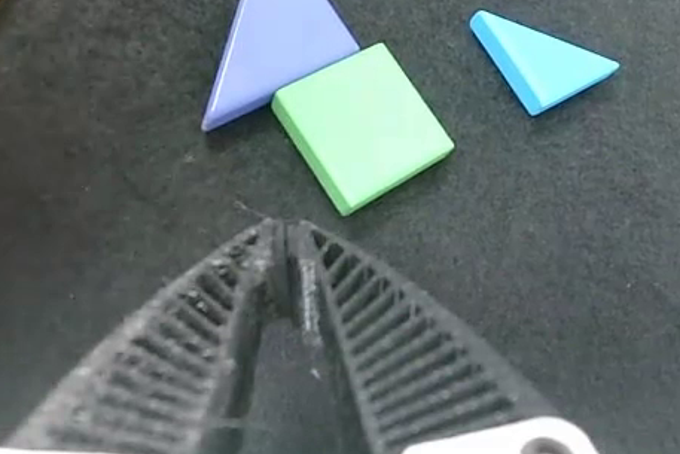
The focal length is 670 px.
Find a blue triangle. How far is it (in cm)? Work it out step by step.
Location: (543, 63)
Opposite edges: (521, 104), (548, 34)
Size in pixels = sqrt((548 - 521)^2 + (104 - 34)^2) = 75 px
Real size ≈ 2.3 cm
Distance = focal length * real size / size in pixels = 670 * 2.3 / 75 = 20.5 cm
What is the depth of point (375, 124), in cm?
17.4
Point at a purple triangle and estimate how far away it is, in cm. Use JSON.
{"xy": [277, 29], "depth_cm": 17.8}
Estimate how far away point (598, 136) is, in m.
0.20
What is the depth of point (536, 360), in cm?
17.1
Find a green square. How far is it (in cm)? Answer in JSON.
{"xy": [363, 124], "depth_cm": 17.3}
